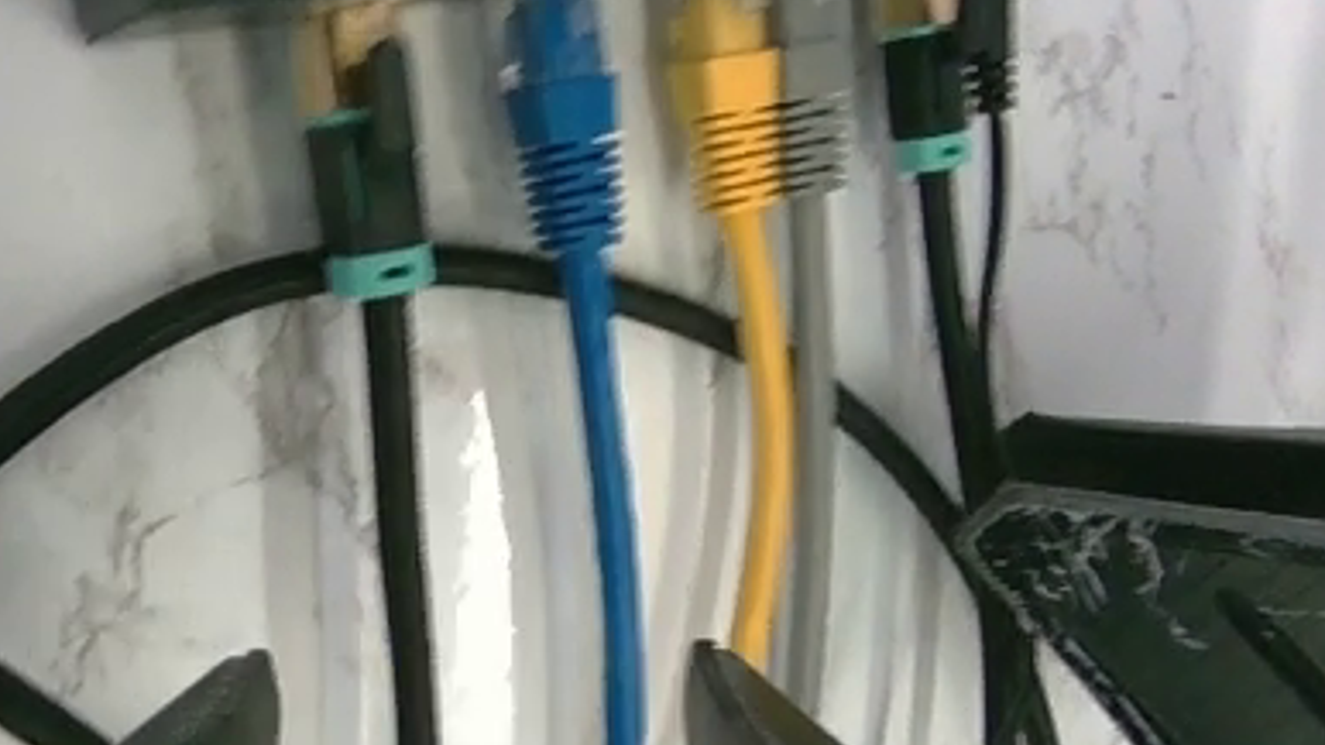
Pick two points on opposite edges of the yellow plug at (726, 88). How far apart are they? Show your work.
Actual size ≈ 1.5 cm
Opposite edges: (671, 90), (777, 87)
Size in the image = √((777 - 671)² + (90 - 87)²) = 106 px
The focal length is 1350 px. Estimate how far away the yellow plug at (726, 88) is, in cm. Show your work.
Depth = focal length · actual size / size in the image = 1350 · 1.5 / 106 = 19.1 cm
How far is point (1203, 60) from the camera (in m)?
0.277
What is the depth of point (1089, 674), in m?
0.200
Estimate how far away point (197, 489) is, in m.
0.172
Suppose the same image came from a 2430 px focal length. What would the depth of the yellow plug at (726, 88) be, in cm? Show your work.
Depth = focal length · actual size / size in the image = 2430 · 1.5 / 106 = 34.4 cm
